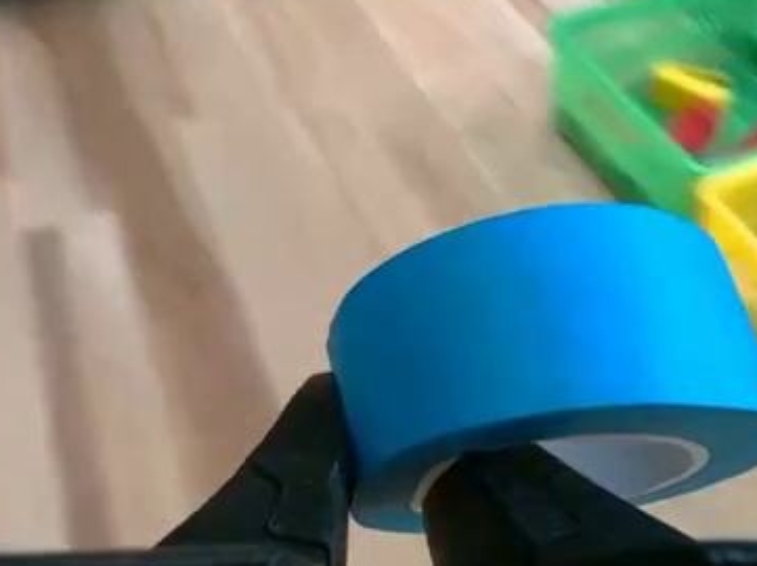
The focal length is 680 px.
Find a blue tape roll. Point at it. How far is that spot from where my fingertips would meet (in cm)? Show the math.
Where the fingertips would meet: pixel (391, 400), depth ≈ 10.9 cm
Blue tape roll: pixel (548, 328), depth ≈ 7.0 cm
Forward = object depth - fingertip depth = 7.0 - 10.9 = -3.9 cm
Right of the fingertips ≈ 1.2 cm
Down from the fingertips ≈ -1.4 cm
Straight-line distance = √(forward² + right² + down²) = √((-3.9)² + 1.2² + (-1.4)²) = 4.3 cm
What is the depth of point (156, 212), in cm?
33.3
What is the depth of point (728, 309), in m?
0.083
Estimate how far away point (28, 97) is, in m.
0.386
